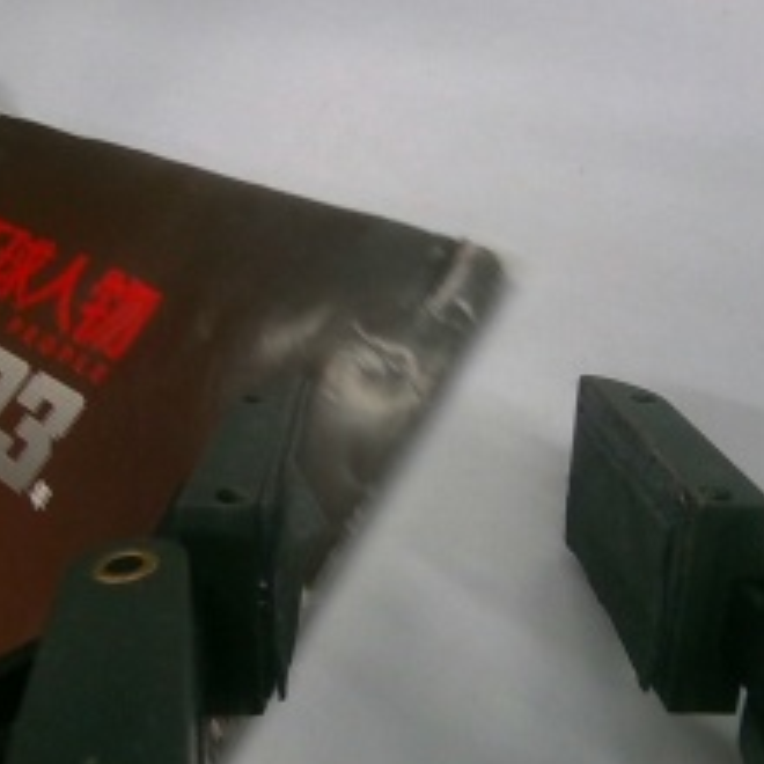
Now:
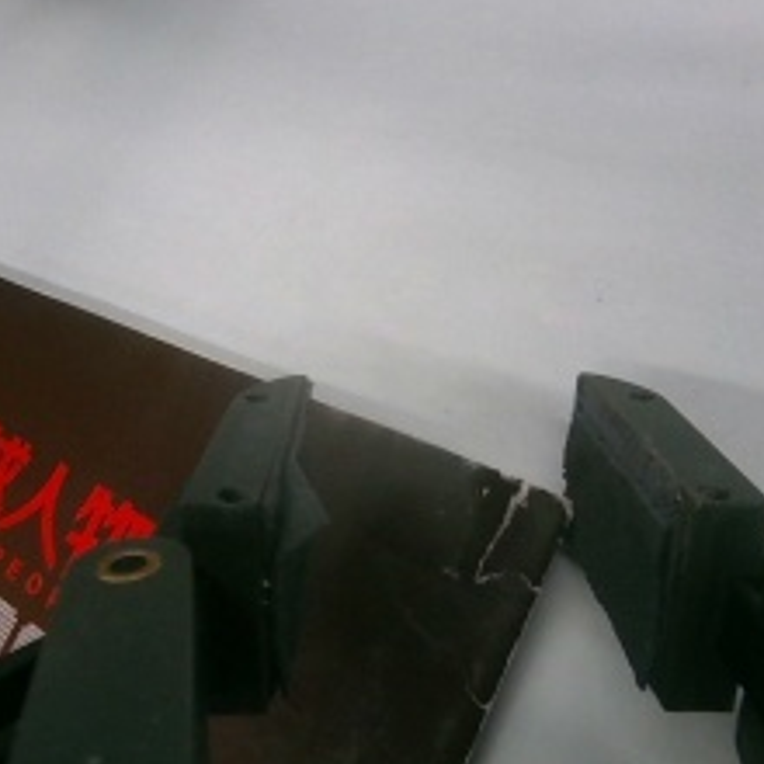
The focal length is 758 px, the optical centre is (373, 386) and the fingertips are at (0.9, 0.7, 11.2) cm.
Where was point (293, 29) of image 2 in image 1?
out of view
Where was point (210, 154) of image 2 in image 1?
[257, 48]
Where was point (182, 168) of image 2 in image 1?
[231, 57]
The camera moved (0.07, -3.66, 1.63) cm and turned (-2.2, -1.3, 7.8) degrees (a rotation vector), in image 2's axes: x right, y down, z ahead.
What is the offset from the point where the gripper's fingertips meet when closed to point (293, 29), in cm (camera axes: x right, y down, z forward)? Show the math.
Same point in image 1: out of view, so can't triangulate
Estimated depth: about 17.6 cm
Right of the camera = (x - centre x) * depth / focal length = (293 - 373) * 17.6 / 758 = -1.9 cm
Down from the camera = (y - centre y) * depth / focal length = (29 - 386) * 17.6 / 758 = -8.3 cm
Offset = (right, down, depth) - fingertips = (-1.9, -8.3, 17.6) - (0.9, 0.7, 11.2) = (-2.8, -9.0, 6.4) cm
Between the fingers? no
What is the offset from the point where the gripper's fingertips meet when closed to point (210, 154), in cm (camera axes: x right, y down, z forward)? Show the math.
Same point in image 1: (257, 48)
Lens distortion: small
Corrected for the turn = (257, 48) rotated by (2.2, 1.3, -7.8) degrees = (225, 32)
Disparity in y = 32 - 154 = -122 px
Pixels from centre = 32 - 386 = -354 px
Depth = (focal length * move down - pixels from centre * move ahead) / disparity = (758 * (-3.66) - (-354) * 1.63) / (-122) = (-2774.28 - (-577.02)) / (-122) = -2197.26 / (-122) = 18.0 cm
Right of the camera = (x - centre x) * depth / focal length = (210 - 373) * 18.0 / 758 = -3.9 cm
Down from the camera = (y - centre y) * depth / focal length = (154 - 386) * 18.0 / 758 = -5.5 cm
Offset = (right, down, depth) - fingertips = (-3.9, -5.5, 18.0) - (0.9, 0.7, 11.2) = (-4.8, -6.2, 6.8) cm
Between the fingers? no
